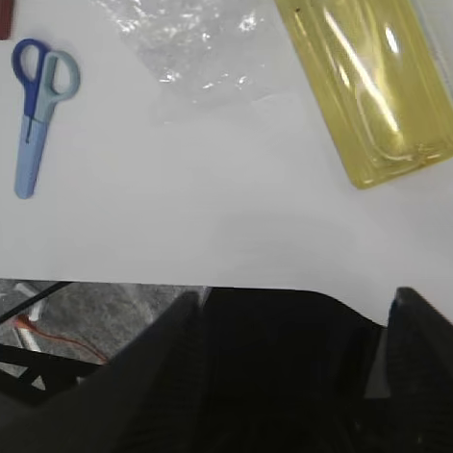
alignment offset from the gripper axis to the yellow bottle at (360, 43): right: 34 mm; up: 50 mm
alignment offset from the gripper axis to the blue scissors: left: 175 mm; up: 2 mm
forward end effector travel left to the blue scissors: 248 mm
